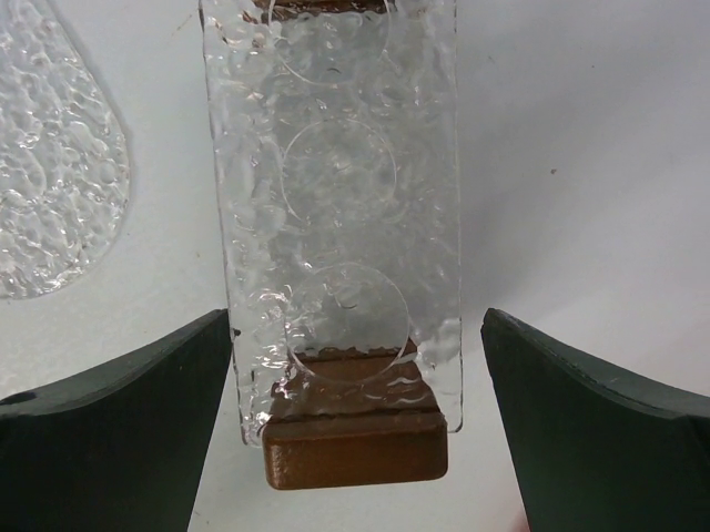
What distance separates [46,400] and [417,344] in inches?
3.88

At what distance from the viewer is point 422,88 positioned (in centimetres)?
12.7

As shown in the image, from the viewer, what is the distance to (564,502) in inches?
3.61

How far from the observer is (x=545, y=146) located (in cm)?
19.9

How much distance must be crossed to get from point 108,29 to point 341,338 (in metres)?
0.168

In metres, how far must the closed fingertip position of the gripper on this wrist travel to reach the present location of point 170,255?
0.103

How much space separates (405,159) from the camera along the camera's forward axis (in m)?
0.130

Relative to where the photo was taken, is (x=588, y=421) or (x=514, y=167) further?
(x=514, y=167)

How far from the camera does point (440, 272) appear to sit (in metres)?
0.136

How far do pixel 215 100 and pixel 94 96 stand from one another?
98mm

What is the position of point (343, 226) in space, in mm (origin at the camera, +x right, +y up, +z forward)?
(-5, 13, 133)

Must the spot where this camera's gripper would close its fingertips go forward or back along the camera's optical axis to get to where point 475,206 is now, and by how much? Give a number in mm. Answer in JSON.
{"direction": "forward", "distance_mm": 52}

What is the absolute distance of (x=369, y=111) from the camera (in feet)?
0.421

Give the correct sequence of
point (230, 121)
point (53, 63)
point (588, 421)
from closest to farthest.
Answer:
1. point (588, 421)
2. point (230, 121)
3. point (53, 63)

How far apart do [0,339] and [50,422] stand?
0.616 ft

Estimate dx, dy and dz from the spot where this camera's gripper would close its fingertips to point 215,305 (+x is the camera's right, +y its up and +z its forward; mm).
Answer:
(-67, -1, 55)

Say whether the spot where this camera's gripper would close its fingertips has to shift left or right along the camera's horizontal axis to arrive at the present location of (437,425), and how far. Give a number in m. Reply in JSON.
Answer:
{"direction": "right", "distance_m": 0.026}

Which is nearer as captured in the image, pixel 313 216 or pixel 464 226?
pixel 313 216

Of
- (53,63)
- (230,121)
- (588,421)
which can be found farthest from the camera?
(53,63)

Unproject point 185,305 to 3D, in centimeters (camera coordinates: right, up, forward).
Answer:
(-8.2, -1.7, 20.4)

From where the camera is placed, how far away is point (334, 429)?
137mm

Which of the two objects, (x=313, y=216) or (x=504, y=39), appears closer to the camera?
(x=313, y=216)

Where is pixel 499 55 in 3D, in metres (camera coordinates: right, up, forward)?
(0.062, 0.095, 0.192)

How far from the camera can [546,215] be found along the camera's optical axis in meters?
0.204

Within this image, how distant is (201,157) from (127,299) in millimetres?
75

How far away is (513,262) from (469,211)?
0.033 metres

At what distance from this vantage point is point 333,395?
0.467ft
